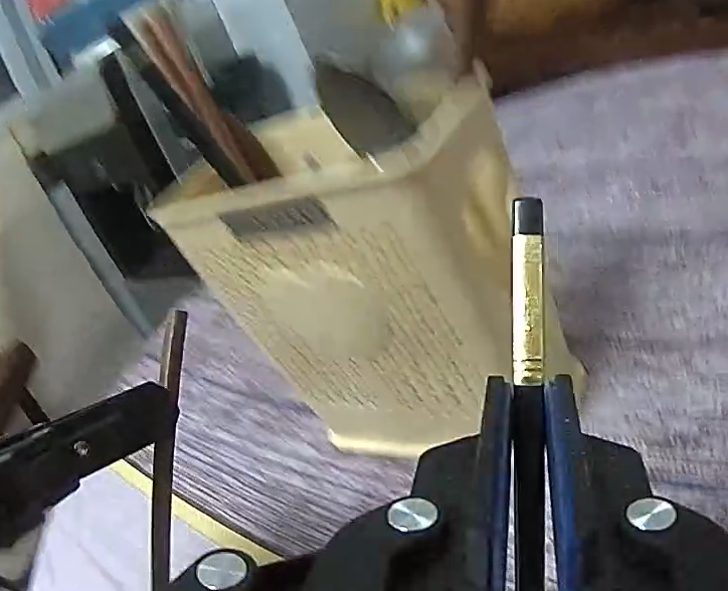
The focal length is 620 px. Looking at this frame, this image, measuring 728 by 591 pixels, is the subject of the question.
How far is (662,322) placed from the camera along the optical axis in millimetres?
282

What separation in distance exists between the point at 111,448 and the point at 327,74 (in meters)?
0.162

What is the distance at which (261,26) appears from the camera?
1.006m

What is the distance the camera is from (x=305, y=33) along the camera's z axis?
0.991 meters

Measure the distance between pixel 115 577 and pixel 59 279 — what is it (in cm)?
95.0

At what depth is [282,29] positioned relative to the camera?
989 millimetres

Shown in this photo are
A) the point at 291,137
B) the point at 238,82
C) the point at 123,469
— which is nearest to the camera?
the point at 291,137

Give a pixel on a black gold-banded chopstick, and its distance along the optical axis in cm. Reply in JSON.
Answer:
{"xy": [526, 293], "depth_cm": 13.5}

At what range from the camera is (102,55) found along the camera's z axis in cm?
86.9

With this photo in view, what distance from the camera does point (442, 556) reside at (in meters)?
0.078

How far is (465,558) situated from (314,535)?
0.233m

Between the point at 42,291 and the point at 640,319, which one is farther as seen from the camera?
the point at 42,291

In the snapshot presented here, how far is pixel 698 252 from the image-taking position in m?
0.304

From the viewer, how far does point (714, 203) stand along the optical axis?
32.8 cm

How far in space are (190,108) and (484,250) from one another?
15.9cm

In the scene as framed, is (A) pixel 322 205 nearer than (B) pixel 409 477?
Yes

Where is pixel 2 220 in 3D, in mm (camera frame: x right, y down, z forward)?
(-714, -120, 1044)

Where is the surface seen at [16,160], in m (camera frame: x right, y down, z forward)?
(-0.705, -0.236, 1.064)
